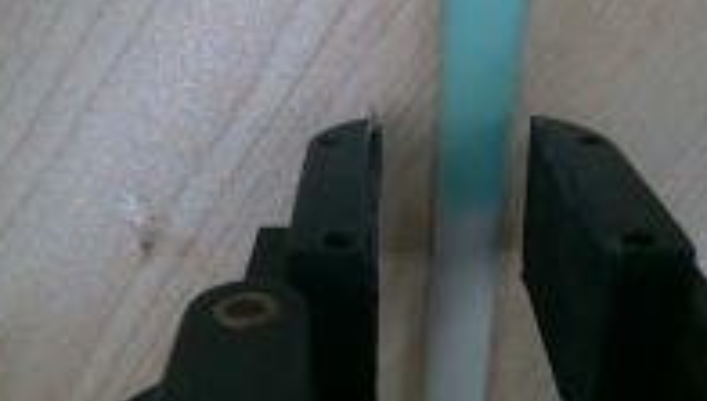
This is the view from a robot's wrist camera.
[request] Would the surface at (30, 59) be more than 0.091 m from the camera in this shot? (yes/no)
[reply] yes
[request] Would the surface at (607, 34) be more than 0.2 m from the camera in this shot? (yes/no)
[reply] no
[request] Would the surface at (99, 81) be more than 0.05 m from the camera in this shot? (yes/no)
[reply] yes
